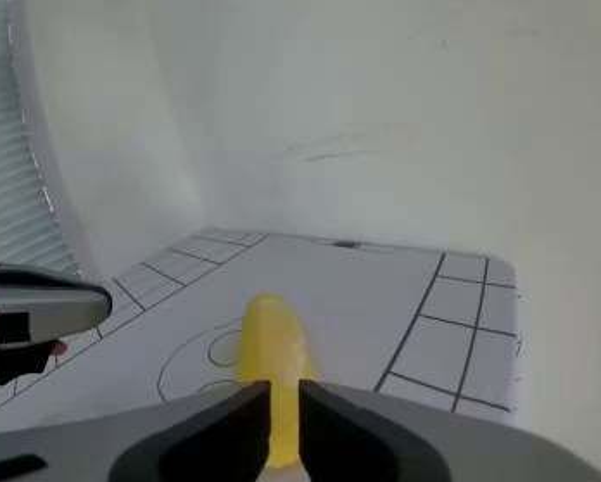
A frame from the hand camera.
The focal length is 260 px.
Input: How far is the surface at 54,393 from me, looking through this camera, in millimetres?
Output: 181 millimetres.
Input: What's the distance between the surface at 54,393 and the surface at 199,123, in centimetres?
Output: 50.0 centimetres.
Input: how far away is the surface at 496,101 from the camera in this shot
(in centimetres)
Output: 20.2 centimetres.
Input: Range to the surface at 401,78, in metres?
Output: 0.248 metres.
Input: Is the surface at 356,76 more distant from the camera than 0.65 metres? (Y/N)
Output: N.
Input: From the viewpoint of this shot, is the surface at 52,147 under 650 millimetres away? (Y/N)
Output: Y.
